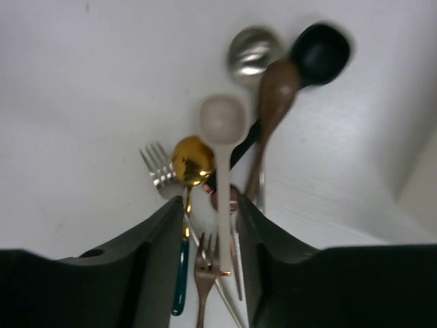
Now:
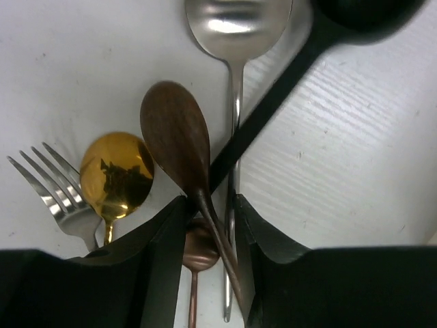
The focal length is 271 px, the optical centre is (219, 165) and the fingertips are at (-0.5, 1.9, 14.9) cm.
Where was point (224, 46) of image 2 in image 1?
[248, 81]
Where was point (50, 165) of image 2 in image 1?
[157, 154]
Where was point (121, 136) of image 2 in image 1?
[195, 138]
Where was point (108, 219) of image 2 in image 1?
[189, 185]
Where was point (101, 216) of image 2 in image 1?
[184, 184]
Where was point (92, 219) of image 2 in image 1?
[178, 187]
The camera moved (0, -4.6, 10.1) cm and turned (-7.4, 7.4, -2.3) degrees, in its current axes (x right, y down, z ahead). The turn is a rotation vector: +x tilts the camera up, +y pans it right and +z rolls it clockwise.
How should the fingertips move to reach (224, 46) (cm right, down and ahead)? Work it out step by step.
Match in image 1: (248, 81)
Lens distortion: small
Corrected for the turn = (248, 81) rotated by (7.4, -7.4, 2.3) degrees = (218, 42)
Disparity in x = 218 - 224 = -6 px, too small to triangulate
Depth by eye ≈ 13.1 cm
Right of the camera = (x - centre x) × depth / focal length = (224 - 219) × 13.1 / 271 = 0.2 cm
Down from the camera = (y - centre y) × depth / focal length = (46 - 165) × 13.1 / 271 = -5.8 cm
Offset = (right, down, depth) - fingertips = (0.2, -5.8, 13.1) - (-0.5, 1.9, 14.9) = (0.7, -7.7, -1.8) cm
Would the fingertips close on that exact spot? no
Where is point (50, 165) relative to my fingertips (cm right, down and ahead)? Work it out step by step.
Match in image 1: (157, 154)
Lens distortion: small
Corrected for the turn = (157, 154) rotated by (7.4, -7.4, 2.3) degrees = (119, 114)
Disparity in x = 119 - 50 = 69 px
Pixels from centre = 119 - 219 = -100 px
Depth = (focal length × move right - pixels from centre × move ahead) / disparity = (271 × 0 - (-100) × 10.1) / 69 = (0 - (-1010)) / 69 = 1010 / 69 = 14.6 cm
Right of the camera ≈ -9.3 cm
Down from the camera ≈ 0.0 cm
Offset = (right, down, depth) - fingertips = (-9.3, 0.0, 14.6) - (-0.5, 1.9, 14.9) = (-8.8, -1.9, -0.3) cm
Would the fingertips close on that exact spot? no
